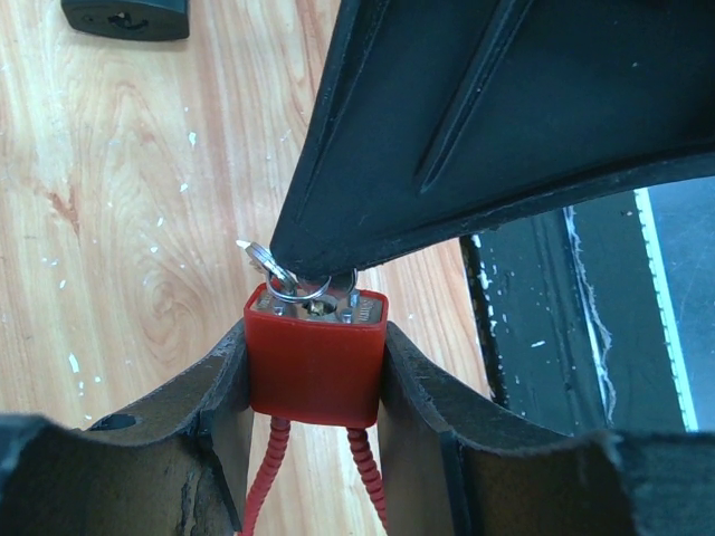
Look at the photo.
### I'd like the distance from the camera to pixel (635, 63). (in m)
0.074 m

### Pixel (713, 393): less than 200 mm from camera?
no

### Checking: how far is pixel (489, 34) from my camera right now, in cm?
7.5 cm

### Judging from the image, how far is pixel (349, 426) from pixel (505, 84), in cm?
8.2 cm

